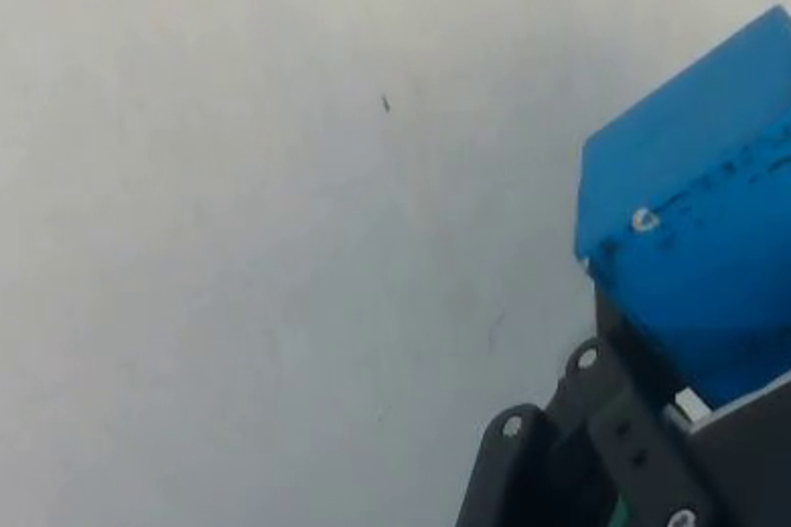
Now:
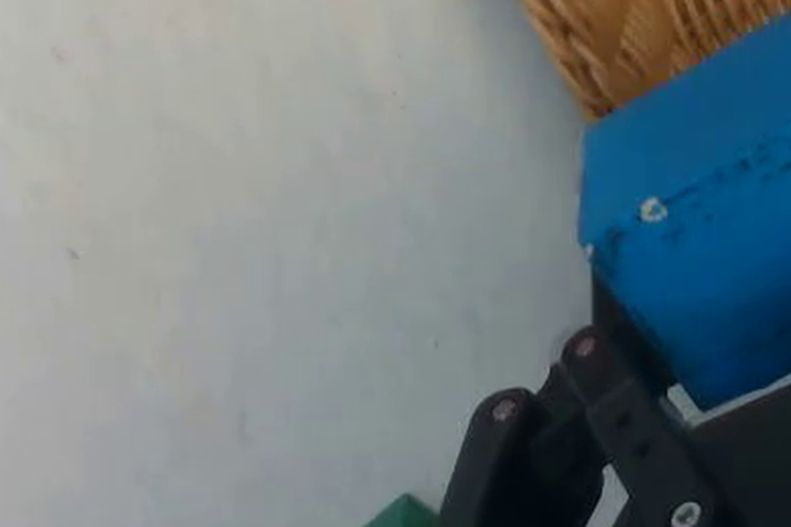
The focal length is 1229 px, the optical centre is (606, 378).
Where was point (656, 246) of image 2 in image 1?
moved
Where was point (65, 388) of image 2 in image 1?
[319, 251]
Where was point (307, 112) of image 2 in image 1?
[700, 3]
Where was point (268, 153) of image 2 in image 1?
[641, 39]
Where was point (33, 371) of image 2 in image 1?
[290, 225]
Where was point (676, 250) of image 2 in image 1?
moved
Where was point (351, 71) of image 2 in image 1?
out of view
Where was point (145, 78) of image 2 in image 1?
out of view
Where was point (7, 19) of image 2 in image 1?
out of view
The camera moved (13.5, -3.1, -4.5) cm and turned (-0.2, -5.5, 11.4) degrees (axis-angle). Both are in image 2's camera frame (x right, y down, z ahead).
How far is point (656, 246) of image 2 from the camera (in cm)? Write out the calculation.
Same point in image 1: it moved, so can't triangulate
Depth ≈ 18.9 cm
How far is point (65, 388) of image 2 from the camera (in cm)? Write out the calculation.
Same point in image 1: (319, 251)
Lens distortion: small
With the camera's turn undone = (319, 251) rotated by (0.2, 5.5, -11.4) degrees = (421, 296)
Shift in x = 421 - 65 = 356 px
Pixels from centre = 421 - 606 = -185 px
Depth = (focal length * move right - pixels from centre * move ahead) / shift = (1229 * 13.5 - (-185) * (-4.5)) / 356 = (16591.5 - 832.5) / 356 = 15759 / 356 = 44.3 cm
